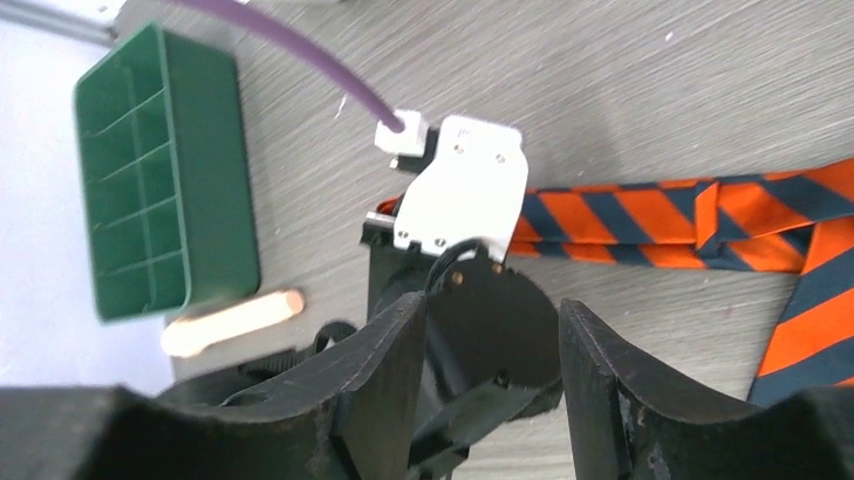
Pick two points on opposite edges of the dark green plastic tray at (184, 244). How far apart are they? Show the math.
Real size ≈ 30.2 cm
Edge pixels: (147, 26), (180, 309)
Size in pixels = √((180 − 147)² + (309 − 26)²) = 285 px
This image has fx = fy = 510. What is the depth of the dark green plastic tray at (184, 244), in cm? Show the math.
Depth = focal length × real size / size in pixels = 510 × 30.2 / 285 = 54.0 cm
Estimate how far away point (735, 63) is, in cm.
30.2
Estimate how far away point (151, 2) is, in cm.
69.2
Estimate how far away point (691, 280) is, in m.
0.320
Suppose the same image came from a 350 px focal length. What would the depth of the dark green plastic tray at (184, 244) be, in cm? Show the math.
Depth = focal length × real size / size in pixels = 350 × 30.2 / 285 = 37.1 cm
